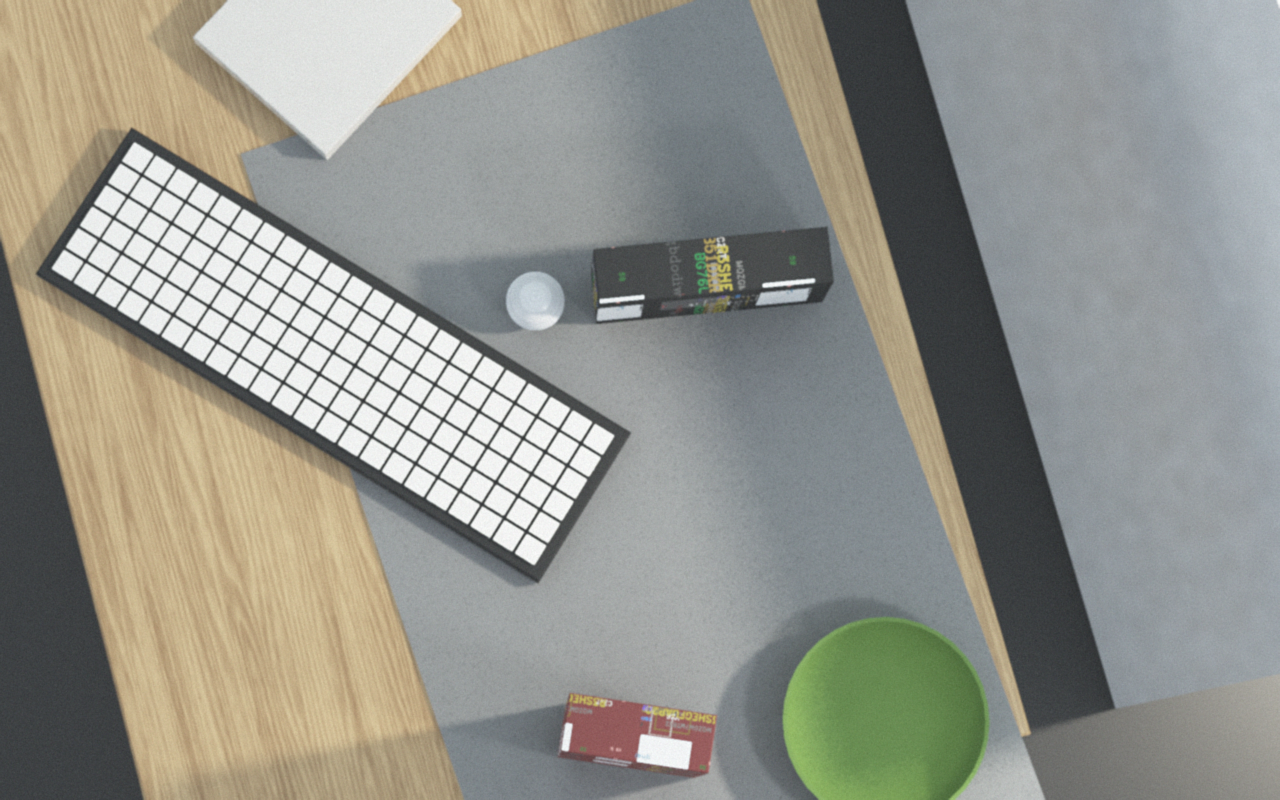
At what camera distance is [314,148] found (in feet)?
7.557

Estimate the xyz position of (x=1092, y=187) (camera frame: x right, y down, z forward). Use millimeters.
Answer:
(387, -182, 2650)

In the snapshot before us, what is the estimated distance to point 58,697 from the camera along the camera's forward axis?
10.199 feet

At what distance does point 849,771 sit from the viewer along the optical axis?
2.252m

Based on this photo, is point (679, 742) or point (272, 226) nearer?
point (679, 742)

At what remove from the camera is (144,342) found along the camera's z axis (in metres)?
2.284

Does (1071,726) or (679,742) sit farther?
(1071,726)

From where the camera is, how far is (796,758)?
222.5 cm

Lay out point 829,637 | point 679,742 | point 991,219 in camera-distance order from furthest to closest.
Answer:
1. point 991,219
2. point 829,637
3. point 679,742

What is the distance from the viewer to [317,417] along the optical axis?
7.421ft

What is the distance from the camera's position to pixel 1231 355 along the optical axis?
7.723 feet

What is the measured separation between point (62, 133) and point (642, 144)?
432 mm

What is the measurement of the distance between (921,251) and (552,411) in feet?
3.329

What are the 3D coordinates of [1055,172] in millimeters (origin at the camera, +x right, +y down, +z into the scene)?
(372, -204, 2772)

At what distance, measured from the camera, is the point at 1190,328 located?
2.453 m

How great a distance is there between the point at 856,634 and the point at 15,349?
1226 mm

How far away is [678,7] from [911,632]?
1.645ft
